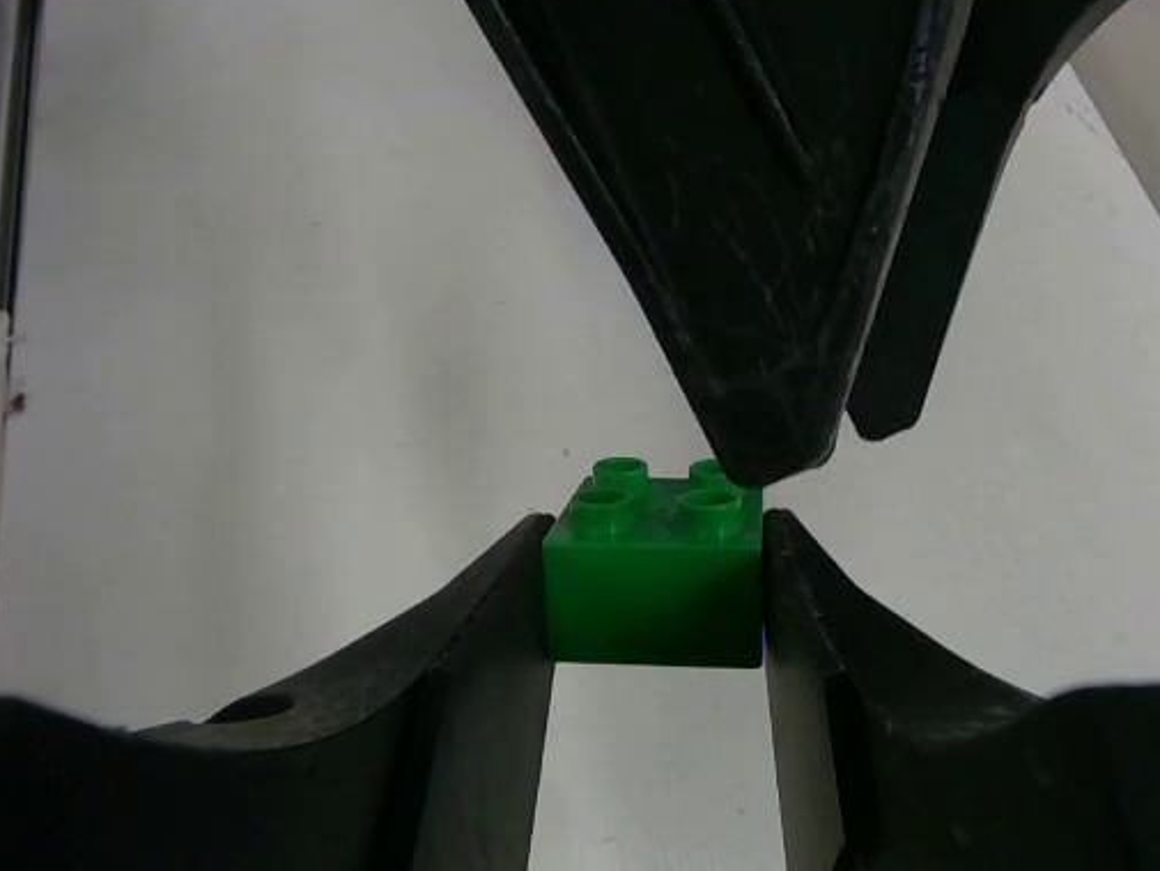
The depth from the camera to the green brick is 0.129 metres.
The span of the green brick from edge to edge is 0.030 metres.
